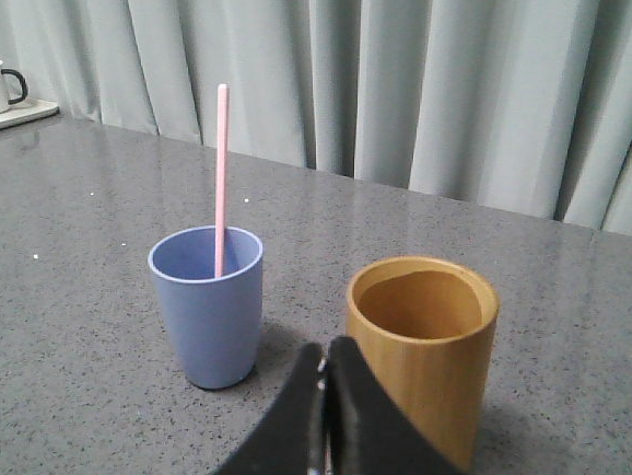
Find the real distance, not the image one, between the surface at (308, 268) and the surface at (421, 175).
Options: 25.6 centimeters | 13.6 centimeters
25.6 centimeters
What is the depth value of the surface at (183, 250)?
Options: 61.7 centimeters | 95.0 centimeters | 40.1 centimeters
40.1 centimeters
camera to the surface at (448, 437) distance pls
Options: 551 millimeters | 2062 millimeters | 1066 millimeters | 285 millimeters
285 millimeters
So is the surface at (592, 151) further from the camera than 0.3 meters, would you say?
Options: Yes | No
Yes
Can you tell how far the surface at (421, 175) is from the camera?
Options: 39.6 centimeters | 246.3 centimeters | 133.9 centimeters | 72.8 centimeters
72.8 centimeters
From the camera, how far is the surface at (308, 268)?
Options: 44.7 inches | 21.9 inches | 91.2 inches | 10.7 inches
21.9 inches
